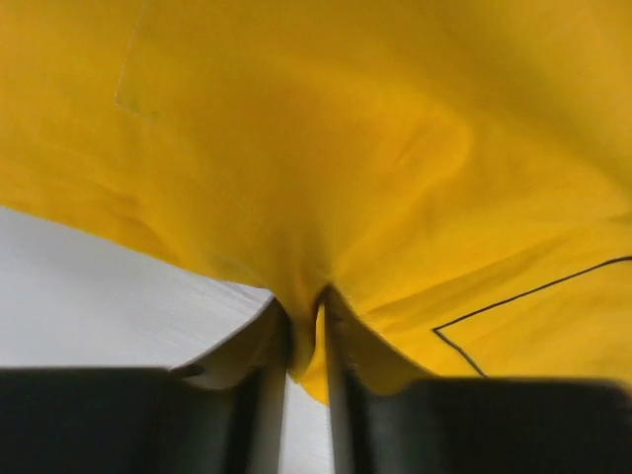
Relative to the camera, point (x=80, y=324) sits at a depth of 6.2 inches.
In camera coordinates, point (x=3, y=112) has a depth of 4.3 inches.
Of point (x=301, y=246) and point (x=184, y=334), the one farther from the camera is point (x=184, y=334).
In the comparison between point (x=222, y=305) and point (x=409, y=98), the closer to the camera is point (x=409, y=98).
